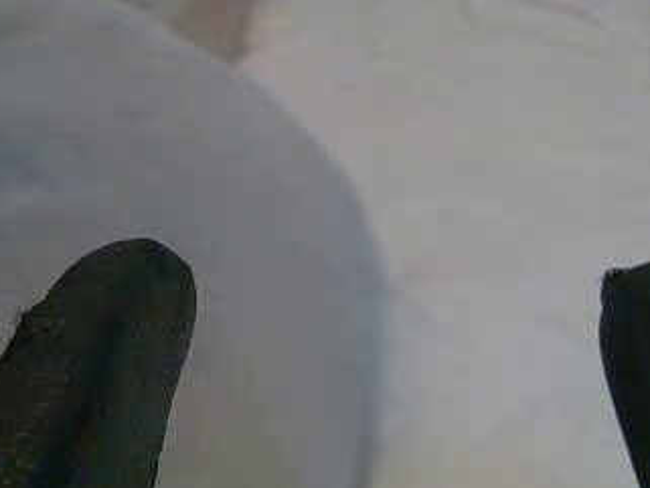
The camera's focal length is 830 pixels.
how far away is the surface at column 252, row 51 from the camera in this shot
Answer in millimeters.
Around 843 millimeters.
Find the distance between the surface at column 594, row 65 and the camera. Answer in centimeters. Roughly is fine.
Roughly 74 centimeters.
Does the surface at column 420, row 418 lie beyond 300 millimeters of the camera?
Yes.
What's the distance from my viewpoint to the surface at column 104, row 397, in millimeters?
I'd say 70 millimeters.
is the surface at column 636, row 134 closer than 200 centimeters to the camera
Yes.
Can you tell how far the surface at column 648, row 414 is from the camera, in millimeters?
Roughly 87 millimeters.
